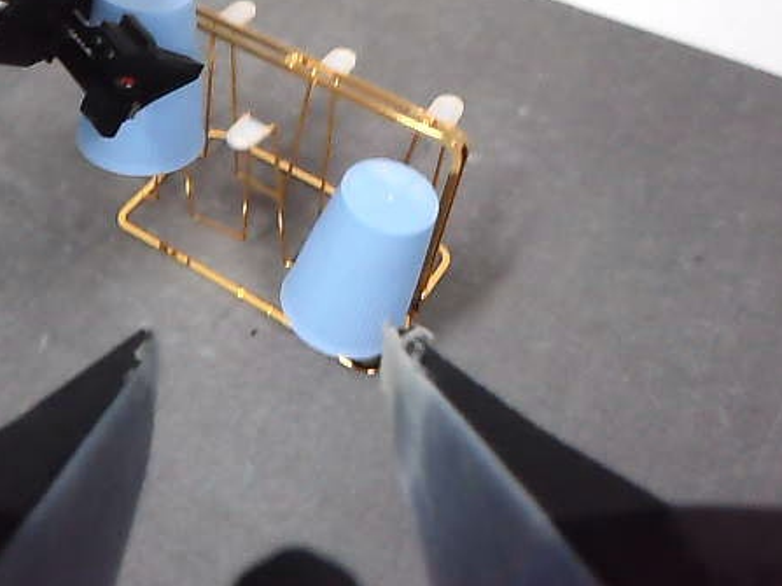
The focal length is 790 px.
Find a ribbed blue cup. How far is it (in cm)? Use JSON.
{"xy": [350, 282], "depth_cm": 44.3}
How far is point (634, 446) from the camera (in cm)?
50.0
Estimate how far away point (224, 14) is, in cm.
52.8
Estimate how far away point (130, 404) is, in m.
0.108
